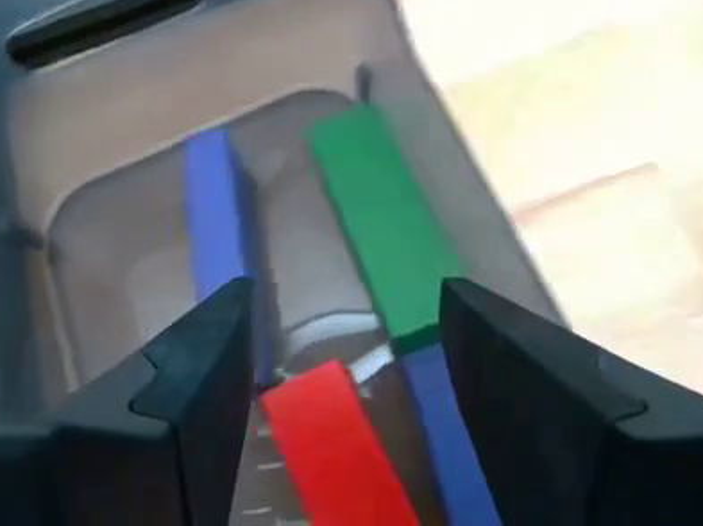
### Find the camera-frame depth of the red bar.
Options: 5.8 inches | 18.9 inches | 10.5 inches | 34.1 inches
5.8 inches

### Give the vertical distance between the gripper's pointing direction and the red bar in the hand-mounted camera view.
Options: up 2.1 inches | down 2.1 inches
down 2.1 inches

